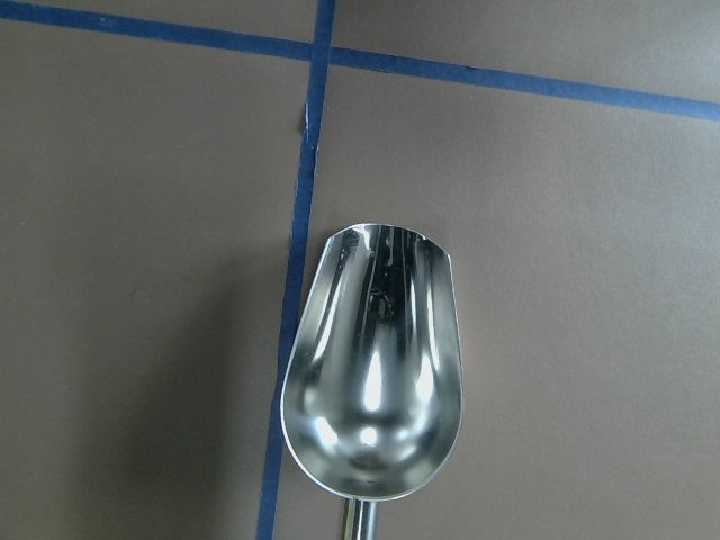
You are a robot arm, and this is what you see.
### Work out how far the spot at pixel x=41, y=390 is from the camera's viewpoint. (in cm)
About 30.7 cm.

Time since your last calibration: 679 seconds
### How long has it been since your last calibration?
679 seconds

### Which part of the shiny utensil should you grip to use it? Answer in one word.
Handle

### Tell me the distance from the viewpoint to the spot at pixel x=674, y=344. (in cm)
I'd estimate 33.0 cm.

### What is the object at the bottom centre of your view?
A metal scoop

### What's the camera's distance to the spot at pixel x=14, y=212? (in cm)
Roughly 29.8 cm.

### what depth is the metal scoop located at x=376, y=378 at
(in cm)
Maybe 29.3 cm.

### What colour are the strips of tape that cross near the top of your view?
Dark blue

